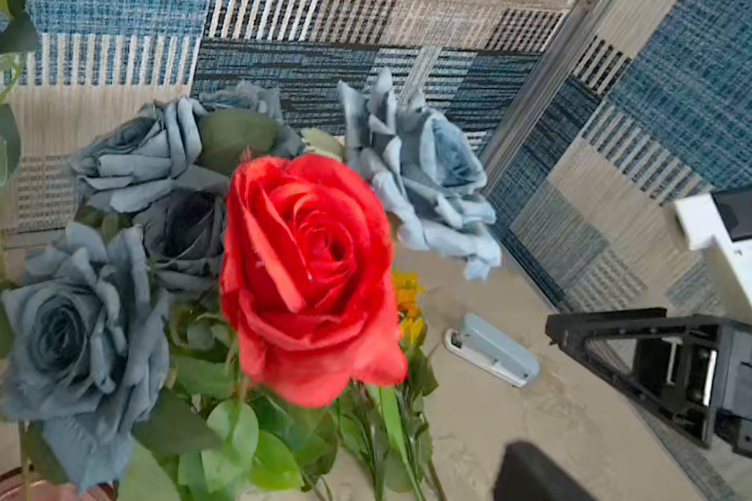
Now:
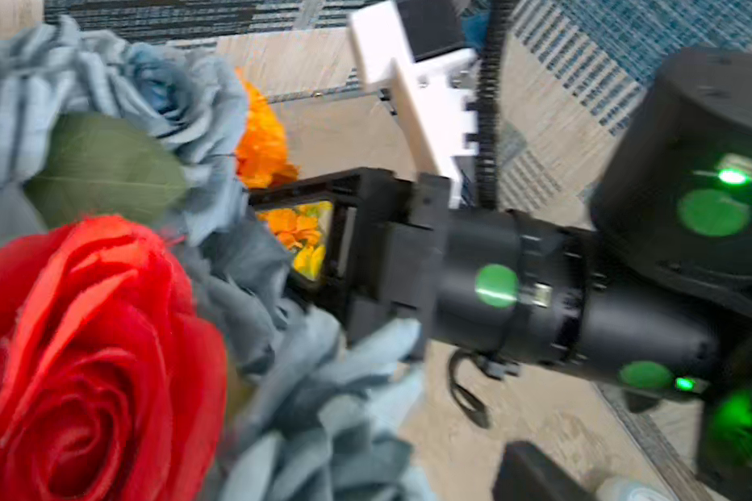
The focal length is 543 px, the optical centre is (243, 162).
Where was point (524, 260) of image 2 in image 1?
moved
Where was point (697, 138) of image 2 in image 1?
moved
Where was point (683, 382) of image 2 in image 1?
moved
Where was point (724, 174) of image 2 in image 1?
moved
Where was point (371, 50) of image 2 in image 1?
moved
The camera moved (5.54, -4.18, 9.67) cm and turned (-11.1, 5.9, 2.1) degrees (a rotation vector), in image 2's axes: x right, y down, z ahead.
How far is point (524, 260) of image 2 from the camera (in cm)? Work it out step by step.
Same point in image 1: it moved, so can't triangulate
Depth by eye ≈ 20.4 cm
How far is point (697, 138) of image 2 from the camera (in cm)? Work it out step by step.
Same point in image 1: it moved, so can't triangulate
Depth by eye ≈ 16.1 cm
